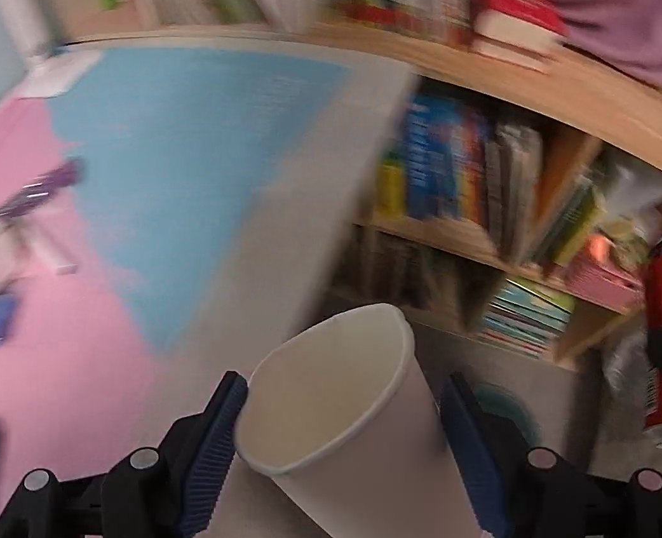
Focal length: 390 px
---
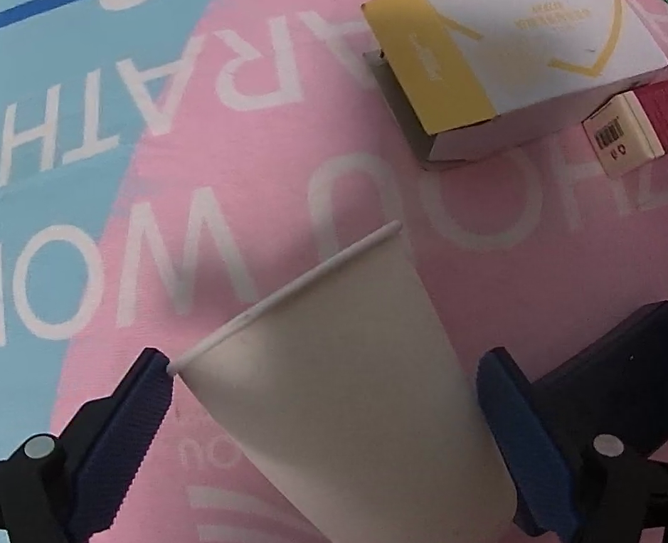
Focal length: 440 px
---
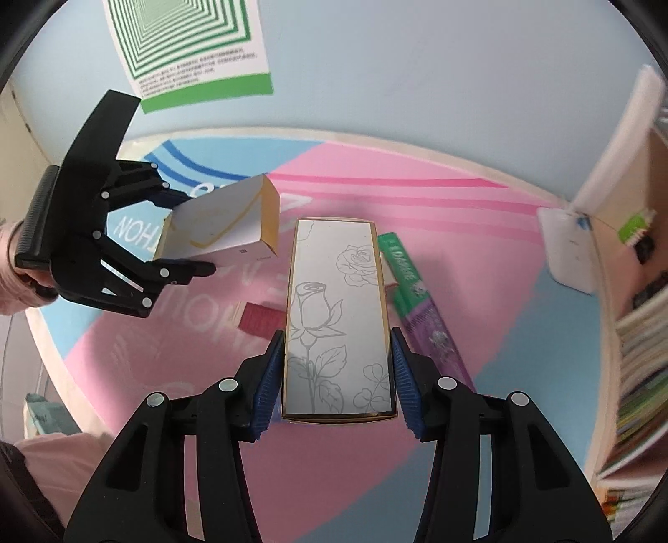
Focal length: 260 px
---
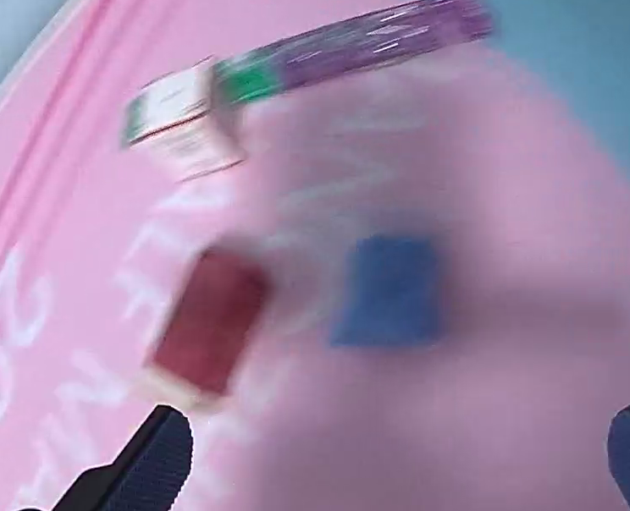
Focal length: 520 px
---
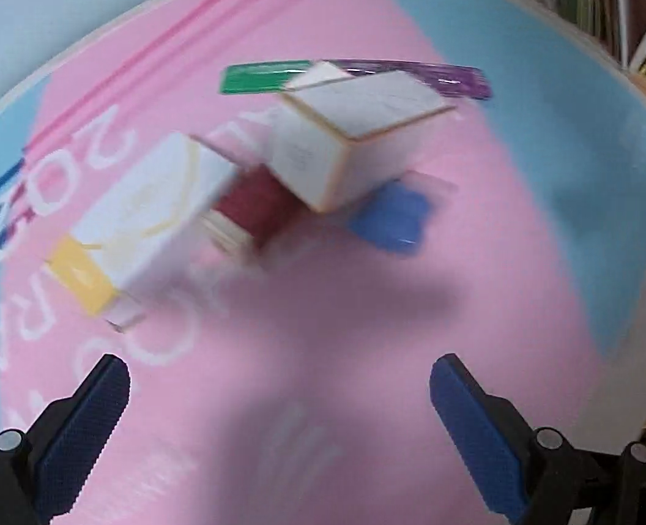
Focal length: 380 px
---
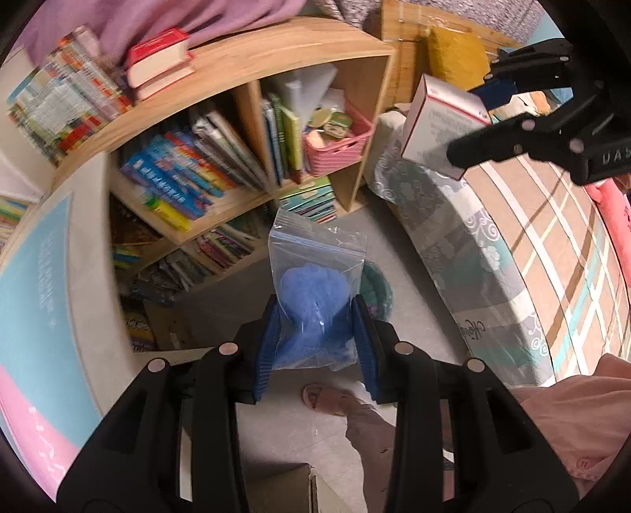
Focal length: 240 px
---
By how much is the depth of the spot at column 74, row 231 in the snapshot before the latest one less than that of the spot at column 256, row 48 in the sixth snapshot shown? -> 13.3 cm.
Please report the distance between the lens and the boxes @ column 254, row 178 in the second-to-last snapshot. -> 21.0 cm.
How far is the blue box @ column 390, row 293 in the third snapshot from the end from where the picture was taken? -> 18.6 cm.
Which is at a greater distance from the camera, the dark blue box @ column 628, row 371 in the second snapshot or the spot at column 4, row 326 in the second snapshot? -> The spot at column 4, row 326 in the second snapshot.
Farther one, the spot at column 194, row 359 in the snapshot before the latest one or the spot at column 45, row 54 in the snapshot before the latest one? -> The spot at column 45, row 54 in the snapshot before the latest one.
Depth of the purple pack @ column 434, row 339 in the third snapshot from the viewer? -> 24.1 cm.
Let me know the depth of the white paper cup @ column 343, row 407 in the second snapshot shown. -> 8.8 cm.
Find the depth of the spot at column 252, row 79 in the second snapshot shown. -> 16.5 cm.
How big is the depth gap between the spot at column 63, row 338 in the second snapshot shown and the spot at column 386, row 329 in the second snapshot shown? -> 6.1 cm.
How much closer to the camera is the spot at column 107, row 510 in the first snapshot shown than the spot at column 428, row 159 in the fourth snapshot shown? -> 17.1 cm.
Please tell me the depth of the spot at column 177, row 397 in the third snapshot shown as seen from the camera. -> 22.4 cm.
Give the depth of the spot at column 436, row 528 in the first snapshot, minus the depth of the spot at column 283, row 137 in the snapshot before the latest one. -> -7.2 cm.
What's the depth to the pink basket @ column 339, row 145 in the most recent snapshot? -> 52.3 cm.
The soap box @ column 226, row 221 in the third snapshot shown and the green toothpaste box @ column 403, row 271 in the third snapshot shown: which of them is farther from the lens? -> The green toothpaste box.
